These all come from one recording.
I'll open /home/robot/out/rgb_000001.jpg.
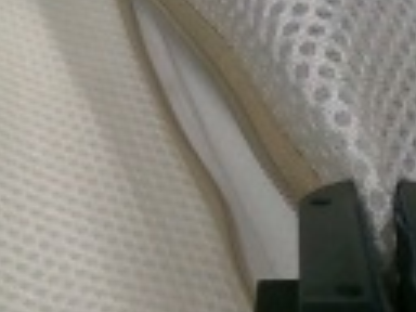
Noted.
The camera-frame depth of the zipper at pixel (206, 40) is 17 cm.
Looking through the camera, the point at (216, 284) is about 17 cm away.
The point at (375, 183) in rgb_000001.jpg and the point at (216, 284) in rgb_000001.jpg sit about 7 cm from each other.
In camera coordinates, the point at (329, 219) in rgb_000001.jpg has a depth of 9 cm.
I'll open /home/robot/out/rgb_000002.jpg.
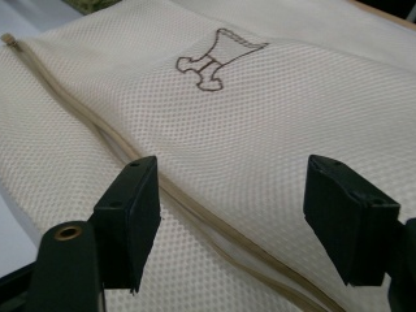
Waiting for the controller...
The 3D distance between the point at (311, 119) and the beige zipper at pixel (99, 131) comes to 17 cm.
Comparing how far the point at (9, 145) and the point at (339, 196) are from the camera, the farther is the point at (9, 145).
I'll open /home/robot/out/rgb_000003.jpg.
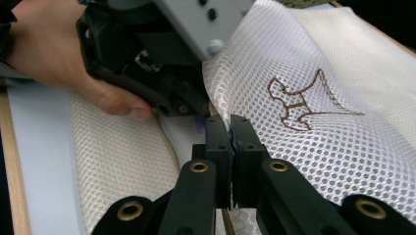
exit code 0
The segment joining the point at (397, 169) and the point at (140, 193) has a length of 17 cm.
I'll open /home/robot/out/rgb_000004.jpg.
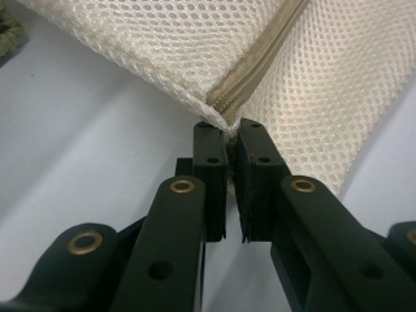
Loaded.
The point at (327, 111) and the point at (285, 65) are 3 cm apart.
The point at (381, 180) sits 12 cm from the camera.
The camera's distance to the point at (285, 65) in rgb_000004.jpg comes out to 13 cm.
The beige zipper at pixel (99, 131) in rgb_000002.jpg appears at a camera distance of 23 cm.
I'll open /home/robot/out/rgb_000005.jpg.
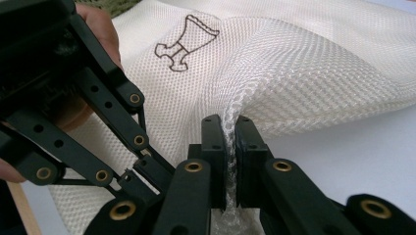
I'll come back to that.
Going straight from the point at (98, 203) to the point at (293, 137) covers 16 cm.
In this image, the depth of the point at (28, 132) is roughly 10 cm.
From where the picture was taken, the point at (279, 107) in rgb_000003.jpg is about 16 cm away.
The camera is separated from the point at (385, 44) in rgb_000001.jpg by 15 cm.
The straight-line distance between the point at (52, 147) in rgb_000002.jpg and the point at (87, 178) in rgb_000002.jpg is 4 cm.
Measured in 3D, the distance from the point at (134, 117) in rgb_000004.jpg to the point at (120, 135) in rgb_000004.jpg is 1 cm.
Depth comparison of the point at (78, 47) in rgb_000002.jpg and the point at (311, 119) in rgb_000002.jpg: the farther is the point at (78, 47) in rgb_000002.jpg.
